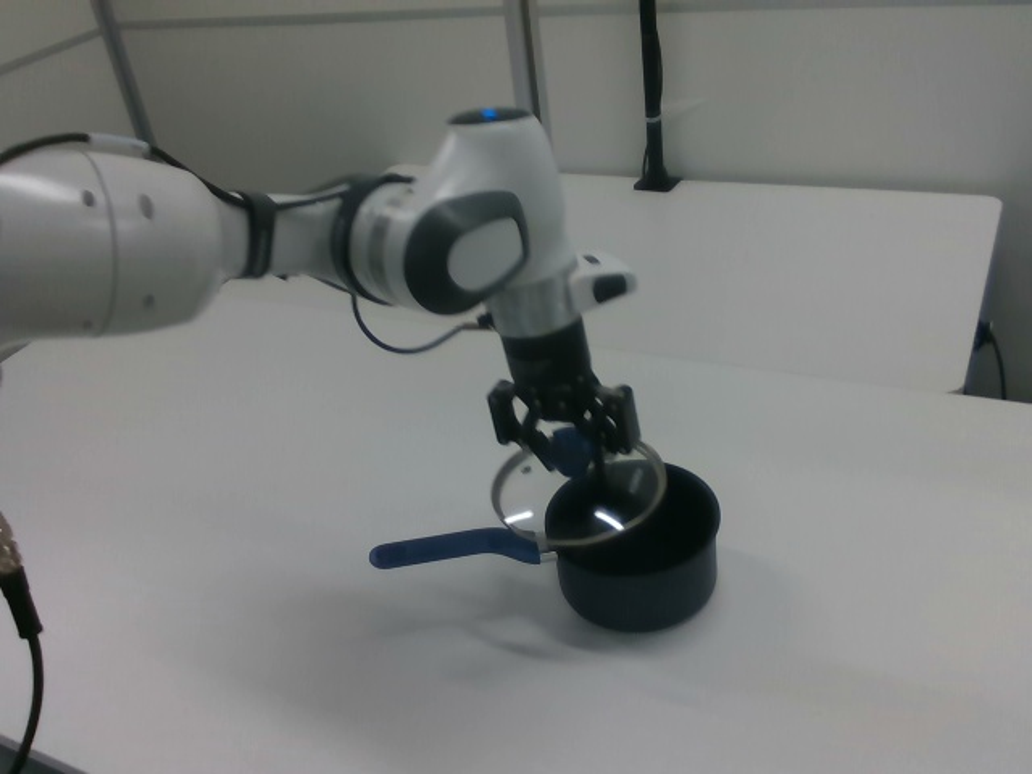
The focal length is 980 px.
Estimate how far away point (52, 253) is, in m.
0.525
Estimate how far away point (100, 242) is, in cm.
54.0
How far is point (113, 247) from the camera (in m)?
0.545
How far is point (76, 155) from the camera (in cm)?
56.2
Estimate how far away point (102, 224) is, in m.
0.541
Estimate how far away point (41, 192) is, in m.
0.526
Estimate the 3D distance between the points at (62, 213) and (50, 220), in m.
0.007
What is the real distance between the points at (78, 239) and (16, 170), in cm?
4.8
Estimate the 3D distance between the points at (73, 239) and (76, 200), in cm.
2.2
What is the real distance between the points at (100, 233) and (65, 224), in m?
0.018
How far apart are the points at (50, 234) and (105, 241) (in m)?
0.028
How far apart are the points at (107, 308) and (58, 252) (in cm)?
4.4
